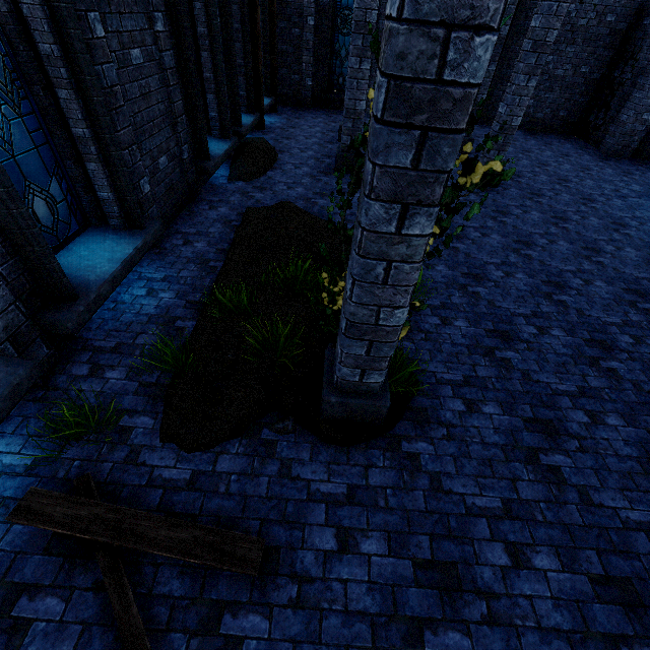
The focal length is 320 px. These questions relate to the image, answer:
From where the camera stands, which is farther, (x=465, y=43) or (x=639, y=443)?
(x=639, y=443)

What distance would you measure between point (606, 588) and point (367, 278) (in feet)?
10.8

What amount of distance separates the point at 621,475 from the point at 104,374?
5839 millimetres

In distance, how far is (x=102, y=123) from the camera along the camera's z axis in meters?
4.04

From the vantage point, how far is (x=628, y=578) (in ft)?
9.12

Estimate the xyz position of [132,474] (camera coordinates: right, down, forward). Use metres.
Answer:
(-1.82, 1.41, 3.07)

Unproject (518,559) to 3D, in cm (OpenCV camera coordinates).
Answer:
(168, 203, 282)

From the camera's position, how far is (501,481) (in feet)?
10.8

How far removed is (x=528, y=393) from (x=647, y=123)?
14642mm

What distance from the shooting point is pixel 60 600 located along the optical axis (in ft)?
7.89

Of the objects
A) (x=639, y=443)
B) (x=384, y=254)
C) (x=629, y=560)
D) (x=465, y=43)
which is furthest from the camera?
(x=639, y=443)

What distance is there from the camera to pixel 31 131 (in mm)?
3775

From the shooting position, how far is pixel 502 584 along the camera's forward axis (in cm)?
268

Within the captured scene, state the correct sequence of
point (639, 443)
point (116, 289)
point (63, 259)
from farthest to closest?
point (116, 289) > point (63, 259) > point (639, 443)

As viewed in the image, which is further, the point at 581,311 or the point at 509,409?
the point at 581,311

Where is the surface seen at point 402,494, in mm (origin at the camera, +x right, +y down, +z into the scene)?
(748, 1629, 3131)

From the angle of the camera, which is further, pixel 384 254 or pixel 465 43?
pixel 384 254

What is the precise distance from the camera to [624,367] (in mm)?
4582

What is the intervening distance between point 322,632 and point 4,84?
5.93m

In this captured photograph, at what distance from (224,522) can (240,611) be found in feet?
2.08

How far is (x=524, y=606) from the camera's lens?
2.59 m

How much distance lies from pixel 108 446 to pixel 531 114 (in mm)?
19426

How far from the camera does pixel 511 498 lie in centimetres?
318
